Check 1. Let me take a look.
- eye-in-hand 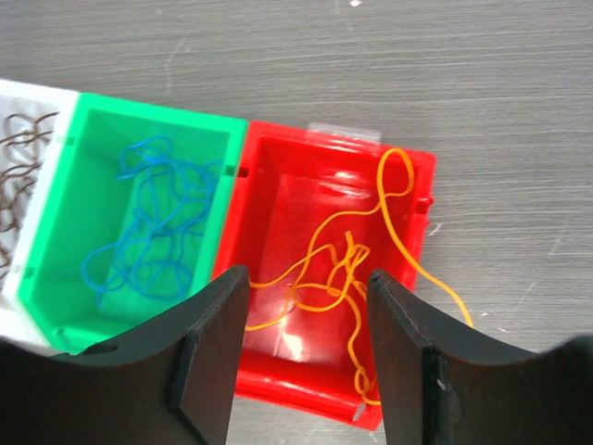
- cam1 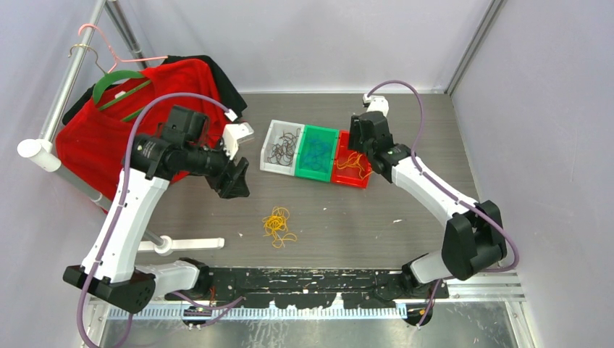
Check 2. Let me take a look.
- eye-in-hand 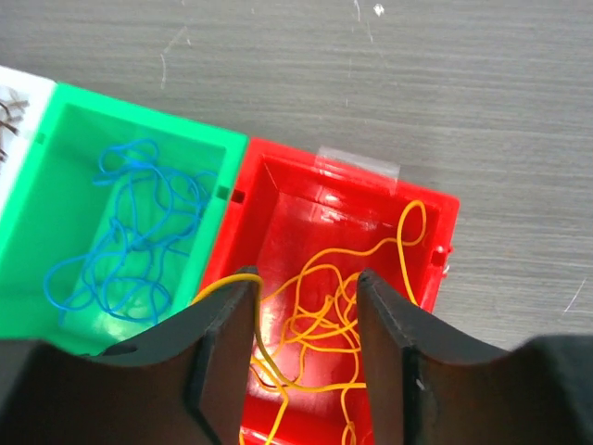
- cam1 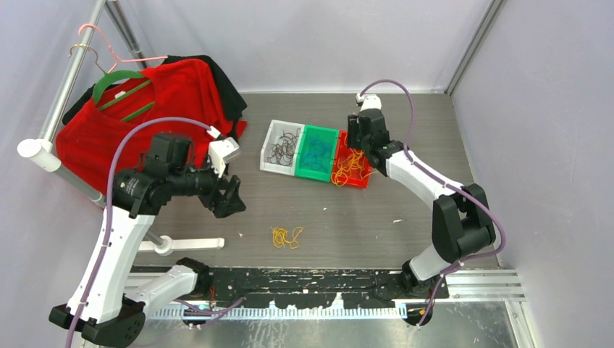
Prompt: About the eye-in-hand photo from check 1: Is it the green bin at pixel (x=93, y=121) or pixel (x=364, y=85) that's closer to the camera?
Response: the green bin at pixel (x=93, y=121)

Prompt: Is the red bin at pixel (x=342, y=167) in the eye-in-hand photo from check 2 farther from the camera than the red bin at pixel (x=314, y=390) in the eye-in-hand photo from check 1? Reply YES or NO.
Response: NO

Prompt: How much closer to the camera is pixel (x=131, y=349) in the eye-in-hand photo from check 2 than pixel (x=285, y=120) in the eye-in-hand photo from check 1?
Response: 26.6 centimeters

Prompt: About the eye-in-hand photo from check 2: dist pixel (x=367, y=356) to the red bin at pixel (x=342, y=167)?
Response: 12.1 centimeters

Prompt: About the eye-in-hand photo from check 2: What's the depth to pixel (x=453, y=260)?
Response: 28.0 centimeters

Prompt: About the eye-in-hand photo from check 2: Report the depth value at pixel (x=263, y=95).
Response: 31.1 centimeters

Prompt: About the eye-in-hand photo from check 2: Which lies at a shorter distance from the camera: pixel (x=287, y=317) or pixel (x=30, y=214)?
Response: pixel (x=30, y=214)

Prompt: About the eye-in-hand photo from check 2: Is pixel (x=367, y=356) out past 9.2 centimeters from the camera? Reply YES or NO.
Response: YES

